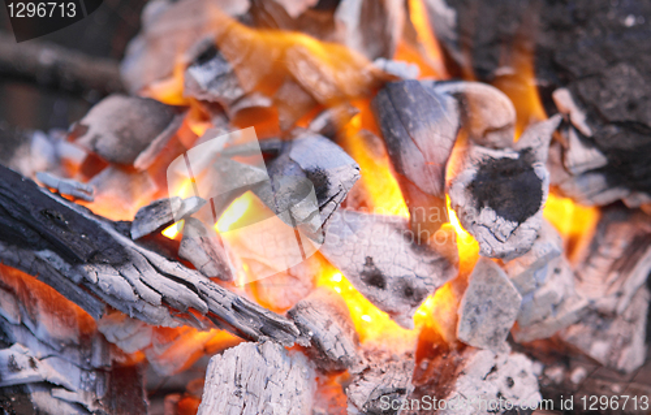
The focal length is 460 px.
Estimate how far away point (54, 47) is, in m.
0.351
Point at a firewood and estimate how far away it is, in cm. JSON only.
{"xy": [418, 146], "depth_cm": 25.2}
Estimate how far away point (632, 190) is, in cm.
29.7
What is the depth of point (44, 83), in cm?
34.9
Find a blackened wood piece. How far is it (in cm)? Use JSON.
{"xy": [504, 191], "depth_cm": 24.4}
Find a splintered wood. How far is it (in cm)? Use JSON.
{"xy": [386, 262], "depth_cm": 24.8}
